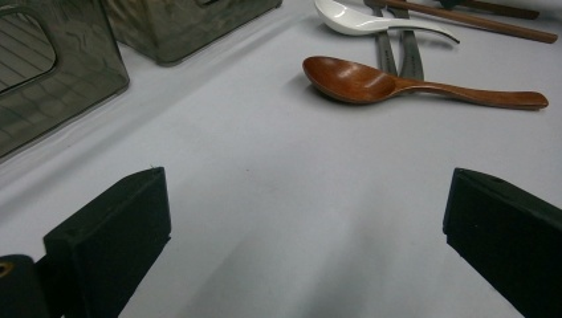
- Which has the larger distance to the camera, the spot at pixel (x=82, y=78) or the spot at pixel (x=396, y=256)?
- It's the spot at pixel (x=82, y=78).
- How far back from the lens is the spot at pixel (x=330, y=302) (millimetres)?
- It's about 117 mm away.
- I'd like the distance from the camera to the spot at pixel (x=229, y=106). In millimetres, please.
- 184 mm.
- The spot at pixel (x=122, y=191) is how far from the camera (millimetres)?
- Around 71 mm.
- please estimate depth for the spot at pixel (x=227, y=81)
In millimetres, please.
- About 200 mm from the camera.
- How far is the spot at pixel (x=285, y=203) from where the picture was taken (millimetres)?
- I'd say 144 mm.
